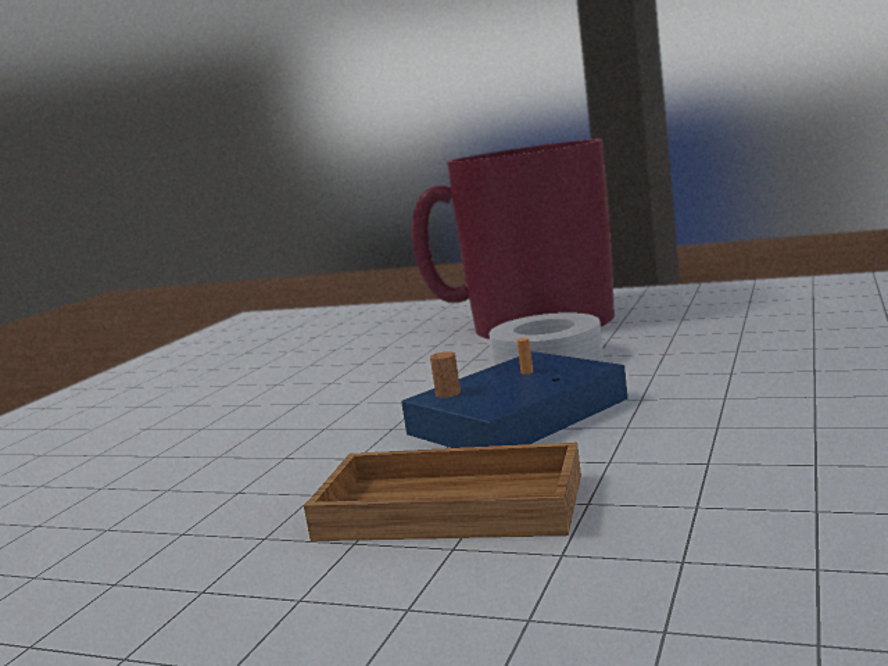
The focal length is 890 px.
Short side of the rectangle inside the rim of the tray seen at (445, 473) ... 1.6 in
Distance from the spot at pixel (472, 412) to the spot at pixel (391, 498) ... 2.2 in
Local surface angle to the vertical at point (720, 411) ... 90 degrees
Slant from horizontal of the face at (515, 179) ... 90 degrees
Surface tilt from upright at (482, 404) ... 90 degrees
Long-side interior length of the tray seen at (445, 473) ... 3.2 in
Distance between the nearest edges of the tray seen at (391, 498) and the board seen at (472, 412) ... 0.7 in
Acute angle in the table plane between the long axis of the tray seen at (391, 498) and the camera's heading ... 75 degrees
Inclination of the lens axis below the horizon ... 13 degrees
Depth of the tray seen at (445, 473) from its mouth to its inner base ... 0.4 in
